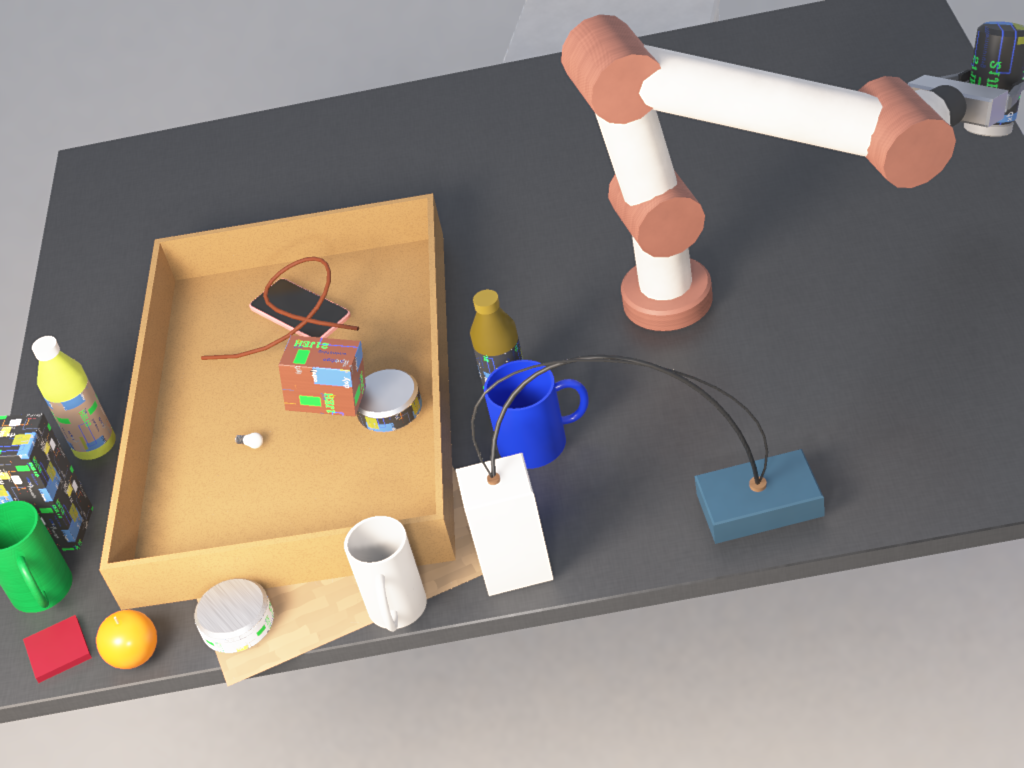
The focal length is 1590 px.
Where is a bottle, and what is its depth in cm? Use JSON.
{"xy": [72, 401], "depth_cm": 199.0}
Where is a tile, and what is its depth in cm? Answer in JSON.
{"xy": [57, 648], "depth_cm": 183.1}
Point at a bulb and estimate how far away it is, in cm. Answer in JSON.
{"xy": [250, 440], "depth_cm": 200.7}
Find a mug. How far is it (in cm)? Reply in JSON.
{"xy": [30, 560], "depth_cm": 183.5}
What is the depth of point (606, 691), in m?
2.805
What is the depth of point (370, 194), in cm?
236.7
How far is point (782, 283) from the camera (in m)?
2.084
